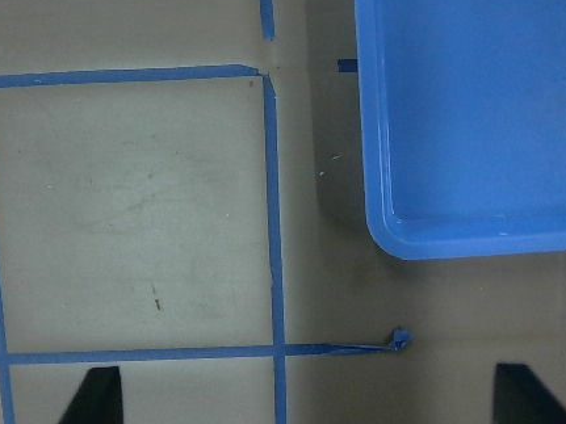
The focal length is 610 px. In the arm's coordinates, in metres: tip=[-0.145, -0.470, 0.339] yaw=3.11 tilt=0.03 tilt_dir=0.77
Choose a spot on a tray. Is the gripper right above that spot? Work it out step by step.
Tray: pixel (518, 20)
Where the gripper would land: (288, 168)
Offset right in the image ≈ 0.182 m
Offset up in the image ≈ 0.119 m
Image right, in the arm's axes = (cos(yaw), sin(yaw)) = (cos(3.11), sin(3.11)) = (-1.000, 0.032)
Image up, in the arm's axes = (-sin(yaw), cos(yaw)) = (-0.032, -1.000)
Move = offset right · image right + offset up · image up = 0.182 · (-1.000, 0.032) + 0.119 · (-0.032, -1.000) = (-0.186, -0.113) m
New position = tip + move = (-0.145, -0.470) + (-0.186, -0.113) = (-0.331, -0.583) m
Distance to move = √((-0.186)² + (-0.113)²) = 0.218 m
Lined up (within 0.02 m)? 0.218 ≥ 0.02, so no
